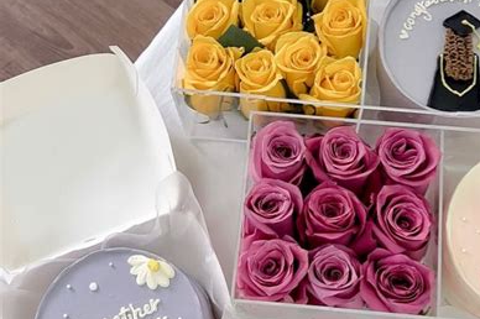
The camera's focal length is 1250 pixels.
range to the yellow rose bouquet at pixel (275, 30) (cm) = 87.5
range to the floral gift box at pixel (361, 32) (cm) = 87.8
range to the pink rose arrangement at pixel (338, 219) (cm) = 81.1
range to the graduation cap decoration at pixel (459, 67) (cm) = 88.6
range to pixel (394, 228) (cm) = 81.3
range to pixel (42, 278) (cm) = 84.6
